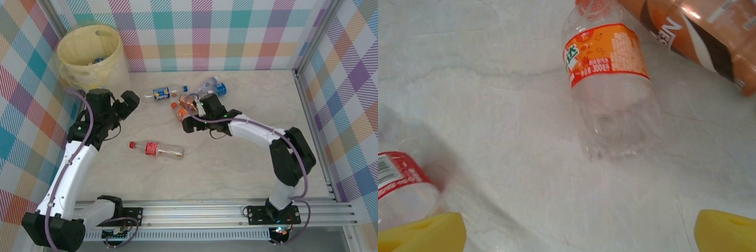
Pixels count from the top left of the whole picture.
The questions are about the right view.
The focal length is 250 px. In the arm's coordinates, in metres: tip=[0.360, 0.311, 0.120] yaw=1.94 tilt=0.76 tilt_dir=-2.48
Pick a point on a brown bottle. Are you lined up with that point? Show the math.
Brown bottle: at (703, 24)
Where the gripper would land if lowered straight down: (614, 210)
Offset right in the picture ≈ 0.067 m
Offset up in the picture ≈ 0.112 m
Picture right, in the arm's axes = (cos(yaw), sin(yaw)) = (cos(1.94), sin(1.94)) = (-0.361, 0.933)
Picture up, in the arm's axes = (-sin(yaw), cos(yaw)) = (-0.933, -0.361)
Move = offset right * picture right + offset up * picture up = 0.067 * (-0.361, 0.933) + 0.112 * (-0.933, -0.361) = (-0.129, 0.022) m
Target = tip + move = (0.360, 0.311) + (-0.129, 0.022) = (0.231, 0.333) m
Length of the move = sqrt((-0.129)^2 + 0.022^2) = 0.131 m
Lined up (within 0.02 m)? 0.131 >= 0.02, so no
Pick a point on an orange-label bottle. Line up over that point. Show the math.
Orange-label bottle: at (610, 88)
Where the gripper would land if lowered straight down: (614, 210)
Offset right in the picture ≈ 0.008 m
Offset up in the picture ≈ 0.076 m
Picture right, in the arm's axes = (cos(yaw), sin(yaw)) = (cos(1.94), sin(1.94)) = (-0.361, 0.933)
Picture up, in the arm's axes = (-sin(yaw), cos(yaw)) = (-0.933, -0.361)
Move = offset right * picture right + offset up * picture up = 0.008 * (-0.361, 0.933) + 0.076 * (-0.933, -0.361) = (-0.074, -0.020) m
Target = tip + move = (0.360, 0.311) + (-0.074, -0.020) = (0.286, 0.291) m
Length of the move = sqrt((-0.074)^2 + (-0.020)^2) = 0.077 m
Lined up before moving (within 0.02 m)? 0.077 >= 0.02, so no
